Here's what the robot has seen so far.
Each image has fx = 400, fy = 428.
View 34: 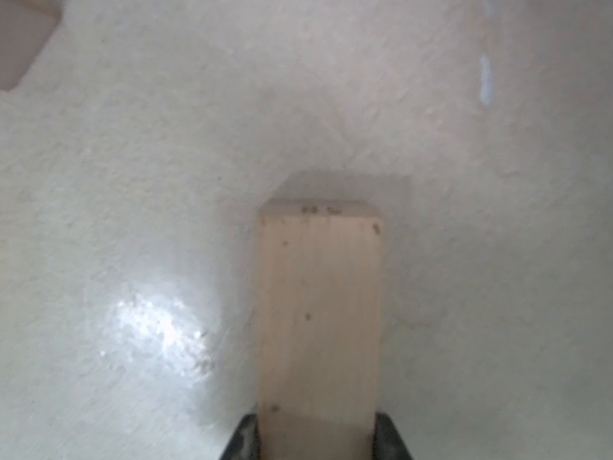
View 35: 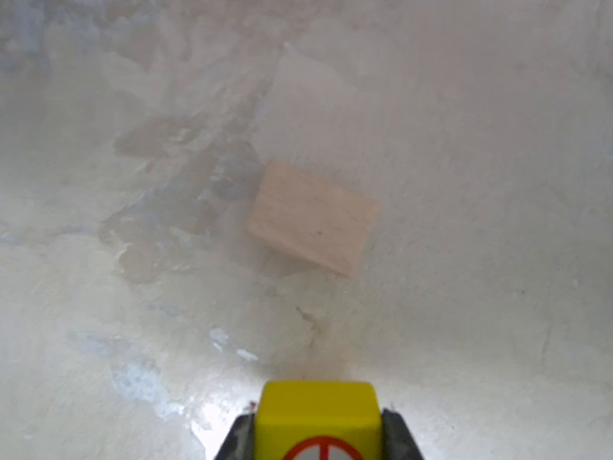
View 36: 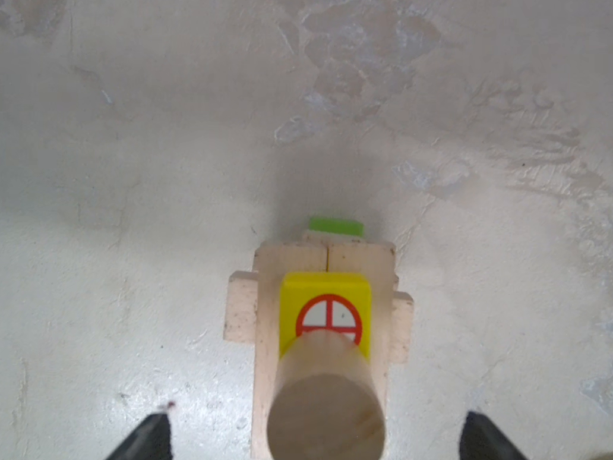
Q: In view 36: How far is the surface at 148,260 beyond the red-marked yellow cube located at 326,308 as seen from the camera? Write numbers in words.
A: Thirteen centimetres
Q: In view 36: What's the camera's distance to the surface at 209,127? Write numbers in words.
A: Twenty-five centimetres
